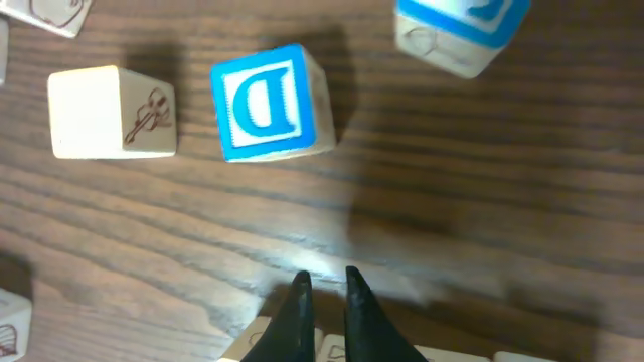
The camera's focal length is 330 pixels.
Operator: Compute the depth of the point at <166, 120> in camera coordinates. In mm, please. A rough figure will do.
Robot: 132 mm
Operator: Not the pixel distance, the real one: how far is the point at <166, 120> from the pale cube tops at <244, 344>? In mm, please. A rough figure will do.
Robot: 91 mm
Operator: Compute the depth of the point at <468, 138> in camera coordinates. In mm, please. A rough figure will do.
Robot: 112 mm
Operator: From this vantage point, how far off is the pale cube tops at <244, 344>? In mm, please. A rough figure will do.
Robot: 112 mm
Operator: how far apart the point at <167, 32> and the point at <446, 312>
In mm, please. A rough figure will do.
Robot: 157 mm
